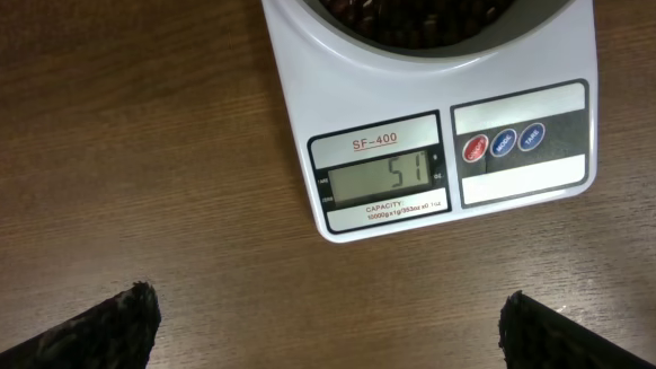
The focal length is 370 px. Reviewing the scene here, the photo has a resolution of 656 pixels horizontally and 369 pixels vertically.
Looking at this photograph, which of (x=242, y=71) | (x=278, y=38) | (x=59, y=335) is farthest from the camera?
(x=242, y=71)

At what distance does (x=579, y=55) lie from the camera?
172 millimetres

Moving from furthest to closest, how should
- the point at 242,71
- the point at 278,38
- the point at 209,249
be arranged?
the point at 209,249 > the point at 242,71 > the point at 278,38

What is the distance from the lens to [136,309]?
0.282 ft

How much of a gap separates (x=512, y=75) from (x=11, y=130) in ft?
0.917

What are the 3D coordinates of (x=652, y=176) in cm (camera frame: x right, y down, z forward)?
(18.6, -0.5, 20.3)

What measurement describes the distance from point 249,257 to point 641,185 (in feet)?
0.767

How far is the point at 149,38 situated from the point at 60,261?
0.148m

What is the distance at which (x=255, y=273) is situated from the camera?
0.743 feet

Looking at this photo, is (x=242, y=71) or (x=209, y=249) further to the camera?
(x=209, y=249)

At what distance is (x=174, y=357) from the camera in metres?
0.241

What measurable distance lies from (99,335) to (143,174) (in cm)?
16.2

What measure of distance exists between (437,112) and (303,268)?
11.9 centimetres

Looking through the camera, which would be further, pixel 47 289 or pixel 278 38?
pixel 47 289

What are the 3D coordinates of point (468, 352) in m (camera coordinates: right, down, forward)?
(0.089, 0.107, 0.230)

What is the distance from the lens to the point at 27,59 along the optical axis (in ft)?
0.684

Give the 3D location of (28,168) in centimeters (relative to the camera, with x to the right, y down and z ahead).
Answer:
(-17.9, -0.9, 22.1)

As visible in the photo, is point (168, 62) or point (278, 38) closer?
point (278, 38)

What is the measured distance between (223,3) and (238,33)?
0.017 meters

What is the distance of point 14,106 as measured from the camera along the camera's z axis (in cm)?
21.4

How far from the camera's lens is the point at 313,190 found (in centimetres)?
19.5

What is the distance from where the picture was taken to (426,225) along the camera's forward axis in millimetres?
200

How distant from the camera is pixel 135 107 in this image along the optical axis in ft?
0.691
